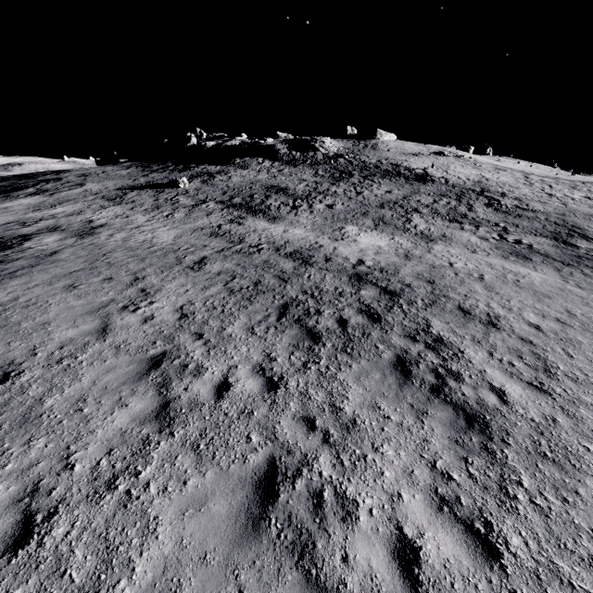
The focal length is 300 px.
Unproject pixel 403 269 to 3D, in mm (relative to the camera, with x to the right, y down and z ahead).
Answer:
(4766, -1217, 13203)

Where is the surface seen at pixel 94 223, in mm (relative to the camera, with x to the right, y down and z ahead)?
(-14275, -5129, 20906)

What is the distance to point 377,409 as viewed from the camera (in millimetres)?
5855

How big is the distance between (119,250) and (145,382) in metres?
11.2

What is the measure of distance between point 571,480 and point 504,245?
16.0 metres

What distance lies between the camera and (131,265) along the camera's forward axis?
42.8 feet

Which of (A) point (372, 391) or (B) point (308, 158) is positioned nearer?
(A) point (372, 391)

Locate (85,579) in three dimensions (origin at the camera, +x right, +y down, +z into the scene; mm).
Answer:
(-2369, 3181, 3332)

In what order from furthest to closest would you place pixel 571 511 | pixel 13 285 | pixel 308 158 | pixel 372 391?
1. pixel 308 158
2. pixel 13 285
3. pixel 372 391
4. pixel 571 511

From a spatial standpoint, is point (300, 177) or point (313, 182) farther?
point (300, 177)

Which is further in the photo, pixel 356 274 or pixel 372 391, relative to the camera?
pixel 356 274

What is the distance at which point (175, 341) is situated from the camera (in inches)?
309

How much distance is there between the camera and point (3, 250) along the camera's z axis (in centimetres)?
1516

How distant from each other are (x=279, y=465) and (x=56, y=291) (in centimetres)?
1052

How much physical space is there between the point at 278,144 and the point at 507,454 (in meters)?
55.7

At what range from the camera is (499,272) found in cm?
1295

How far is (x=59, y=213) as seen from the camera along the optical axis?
2400 centimetres

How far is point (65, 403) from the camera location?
578 centimetres

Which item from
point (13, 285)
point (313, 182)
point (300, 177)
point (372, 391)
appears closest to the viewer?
point (372, 391)

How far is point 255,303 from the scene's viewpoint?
32.8 feet

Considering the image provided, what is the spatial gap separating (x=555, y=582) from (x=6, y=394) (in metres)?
9.34

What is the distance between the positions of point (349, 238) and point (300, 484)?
15394 mm

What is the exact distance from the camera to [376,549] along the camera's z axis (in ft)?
12.0
